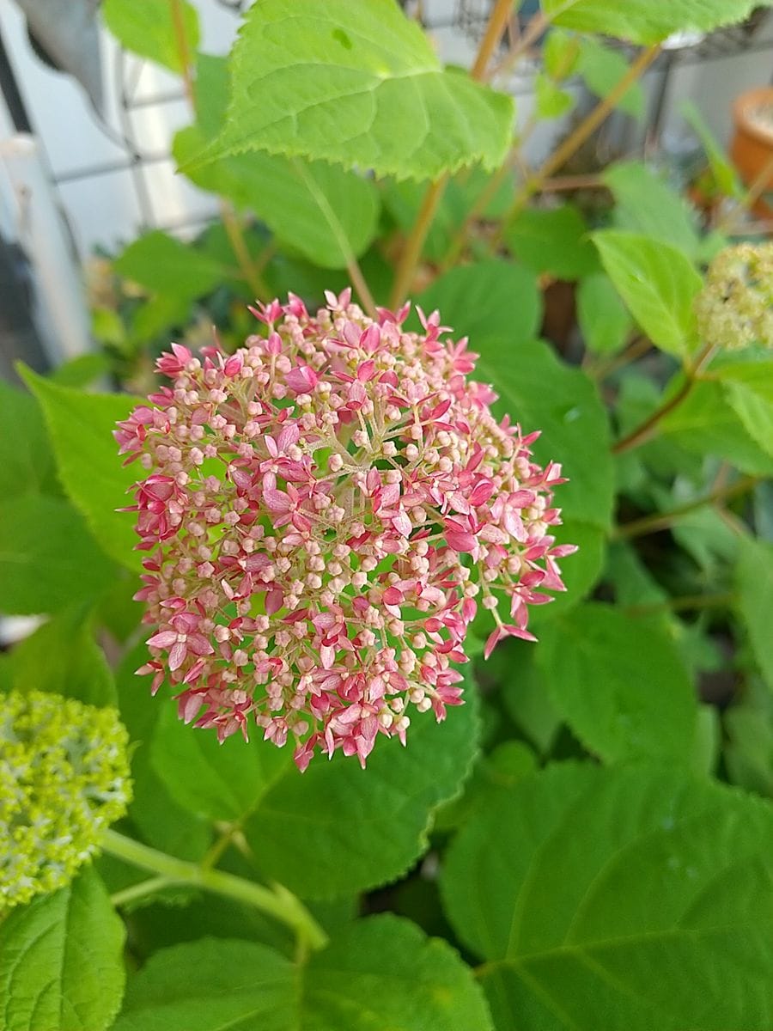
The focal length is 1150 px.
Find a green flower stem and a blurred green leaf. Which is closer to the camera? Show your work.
Green flower stem: at (220, 886), depth ~ 28.5 cm
Blurred green leaf: at (93, 460), depth ~ 25.5 cm
Compare the depths: 25.5 < 28.5
Answer: blurred green leaf
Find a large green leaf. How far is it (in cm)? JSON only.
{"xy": [362, 809], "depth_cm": 26.8}
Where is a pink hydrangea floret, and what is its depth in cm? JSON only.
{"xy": [330, 525], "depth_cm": 20.5}
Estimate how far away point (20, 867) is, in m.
0.225
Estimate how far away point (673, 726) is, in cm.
32.9
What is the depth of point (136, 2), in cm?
32.6
